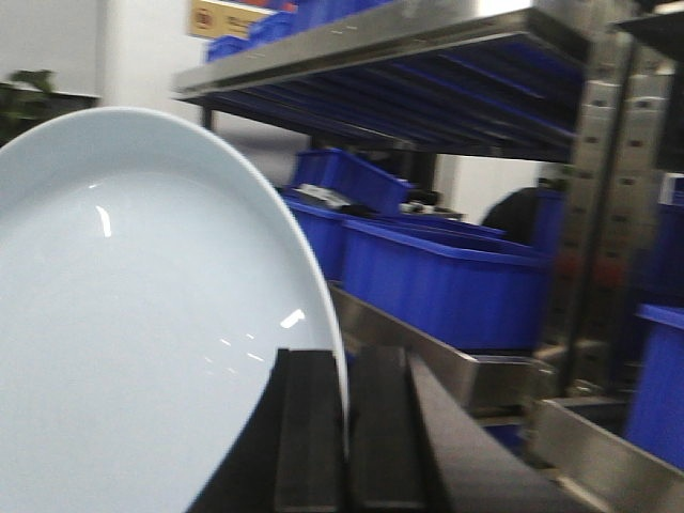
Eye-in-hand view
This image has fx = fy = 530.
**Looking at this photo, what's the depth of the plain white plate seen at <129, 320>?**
roughly 0.193m

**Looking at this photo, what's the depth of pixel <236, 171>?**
roughly 0.176m

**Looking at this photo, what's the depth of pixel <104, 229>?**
roughly 0.209m

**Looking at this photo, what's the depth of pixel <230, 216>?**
roughly 0.189m

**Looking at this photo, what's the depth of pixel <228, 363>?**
roughly 0.176m

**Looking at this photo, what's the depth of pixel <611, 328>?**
roughly 0.785m

